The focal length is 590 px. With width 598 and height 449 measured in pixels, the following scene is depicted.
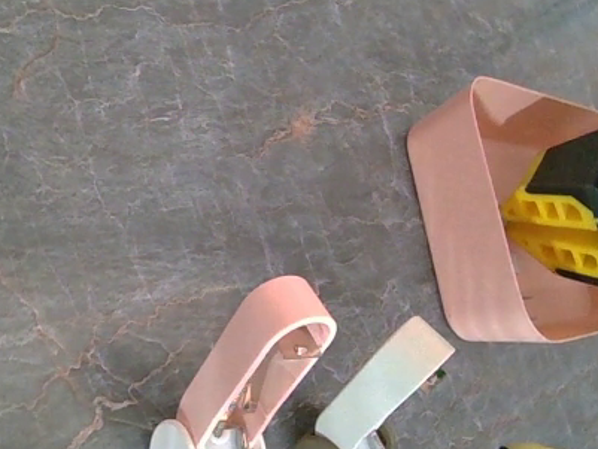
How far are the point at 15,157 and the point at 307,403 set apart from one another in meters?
0.137

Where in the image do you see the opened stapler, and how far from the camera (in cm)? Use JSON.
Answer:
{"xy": [248, 363], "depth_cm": 14.5}

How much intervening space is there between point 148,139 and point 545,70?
14.41 inches

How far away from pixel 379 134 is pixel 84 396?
0.198 metres

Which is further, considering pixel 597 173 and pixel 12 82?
pixel 597 173

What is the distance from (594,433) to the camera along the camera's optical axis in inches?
14.46

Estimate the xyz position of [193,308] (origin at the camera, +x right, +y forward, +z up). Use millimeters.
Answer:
(-37, 202, -29)

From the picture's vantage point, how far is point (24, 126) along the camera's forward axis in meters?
0.179

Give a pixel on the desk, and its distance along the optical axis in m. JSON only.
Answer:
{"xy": [63, 124], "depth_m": 0.188}

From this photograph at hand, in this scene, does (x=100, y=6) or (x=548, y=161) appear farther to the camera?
(x=548, y=161)

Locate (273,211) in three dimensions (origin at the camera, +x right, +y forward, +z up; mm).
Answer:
(-11, 241, 5)

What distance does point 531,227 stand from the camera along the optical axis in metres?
0.333

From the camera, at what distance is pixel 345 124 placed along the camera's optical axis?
28.9cm

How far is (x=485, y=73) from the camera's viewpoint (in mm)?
403

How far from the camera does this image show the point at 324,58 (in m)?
0.293

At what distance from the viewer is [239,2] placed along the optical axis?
0.263m

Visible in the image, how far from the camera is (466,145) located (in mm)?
285

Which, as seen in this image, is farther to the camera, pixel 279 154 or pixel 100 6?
pixel 279 154

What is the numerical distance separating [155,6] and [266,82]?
2.23 inches
